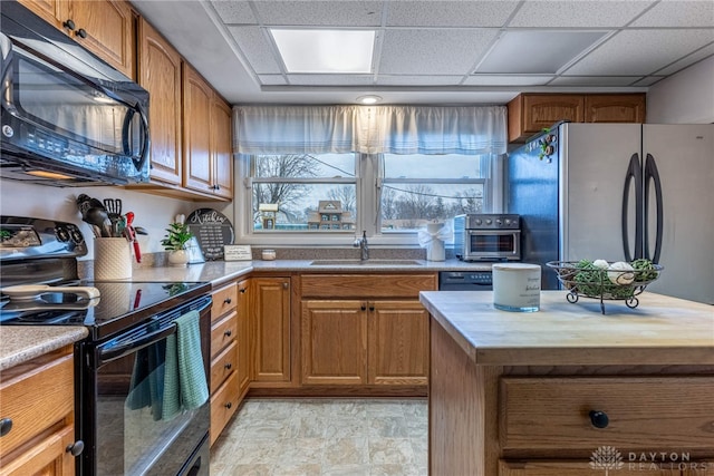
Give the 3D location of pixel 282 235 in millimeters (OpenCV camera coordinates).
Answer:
(-626, -19, 3182)

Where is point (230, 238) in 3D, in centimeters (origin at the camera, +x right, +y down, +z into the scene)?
(-102, 0, 303)

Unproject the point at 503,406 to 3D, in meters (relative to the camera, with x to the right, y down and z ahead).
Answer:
(0.29, 0.33, 0.74)

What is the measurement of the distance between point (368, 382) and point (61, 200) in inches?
78.5

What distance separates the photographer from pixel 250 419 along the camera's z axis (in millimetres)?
2281

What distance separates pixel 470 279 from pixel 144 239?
83.5 inches

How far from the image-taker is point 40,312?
41.1 inches

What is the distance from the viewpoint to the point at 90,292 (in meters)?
1.24

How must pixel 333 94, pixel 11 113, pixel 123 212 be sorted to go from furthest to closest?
pixel 333 94 > pixel 123 212 > pixel 11 113

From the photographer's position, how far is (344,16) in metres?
1.86

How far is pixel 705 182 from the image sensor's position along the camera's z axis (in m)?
2.20

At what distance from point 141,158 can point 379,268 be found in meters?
1.51

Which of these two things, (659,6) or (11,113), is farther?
(659,6)

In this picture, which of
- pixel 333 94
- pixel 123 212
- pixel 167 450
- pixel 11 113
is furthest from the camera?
pixel 333 94

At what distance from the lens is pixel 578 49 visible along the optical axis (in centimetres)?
221

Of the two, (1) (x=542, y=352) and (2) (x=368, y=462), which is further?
(2) (x=368, y=462)

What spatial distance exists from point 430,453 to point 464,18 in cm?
195

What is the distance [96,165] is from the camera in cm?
128

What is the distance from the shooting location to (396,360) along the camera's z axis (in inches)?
99.3

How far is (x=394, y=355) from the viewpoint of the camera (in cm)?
252

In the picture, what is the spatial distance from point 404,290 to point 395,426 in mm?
820

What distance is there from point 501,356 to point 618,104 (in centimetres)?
292

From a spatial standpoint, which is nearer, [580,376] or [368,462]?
[580,376]
